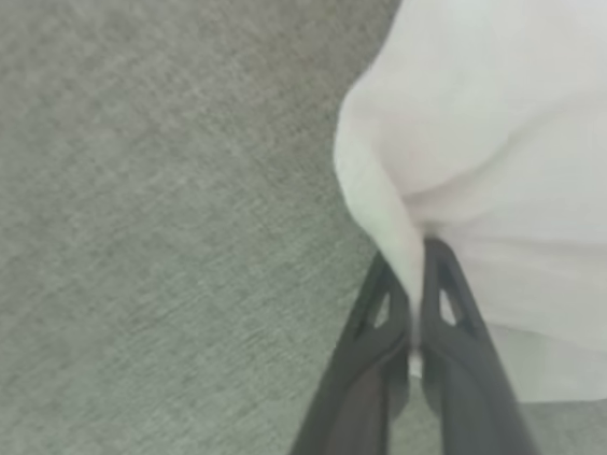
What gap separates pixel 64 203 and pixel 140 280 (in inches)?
0.87

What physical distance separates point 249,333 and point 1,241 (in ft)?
0.186

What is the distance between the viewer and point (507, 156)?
9.5 cm

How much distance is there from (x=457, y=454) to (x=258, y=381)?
6.8 cm

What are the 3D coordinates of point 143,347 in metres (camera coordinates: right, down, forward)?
(-0.034, 0.027, 0.129)

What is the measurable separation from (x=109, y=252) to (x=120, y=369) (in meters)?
0.028

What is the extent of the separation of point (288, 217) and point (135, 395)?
0.057m

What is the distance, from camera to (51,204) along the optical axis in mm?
125

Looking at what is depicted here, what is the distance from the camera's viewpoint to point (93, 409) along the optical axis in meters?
0.136

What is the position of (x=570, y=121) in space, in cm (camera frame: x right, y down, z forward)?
(5.0, -2.0, 9.1)

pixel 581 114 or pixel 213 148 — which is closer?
pixel 581 114

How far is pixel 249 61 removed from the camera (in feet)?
0.349

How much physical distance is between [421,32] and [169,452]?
111 millimetres

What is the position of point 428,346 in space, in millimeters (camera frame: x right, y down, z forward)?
(19, 18, 78)

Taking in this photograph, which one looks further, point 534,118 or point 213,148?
point 213,148

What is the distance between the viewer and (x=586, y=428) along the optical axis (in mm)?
112

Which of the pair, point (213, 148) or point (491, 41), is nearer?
point (491, 41)

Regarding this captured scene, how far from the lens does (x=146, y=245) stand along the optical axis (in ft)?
0.399

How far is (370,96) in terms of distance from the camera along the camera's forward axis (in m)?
0.101

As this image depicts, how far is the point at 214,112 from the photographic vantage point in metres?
0.111

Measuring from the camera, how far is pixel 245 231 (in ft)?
0.379
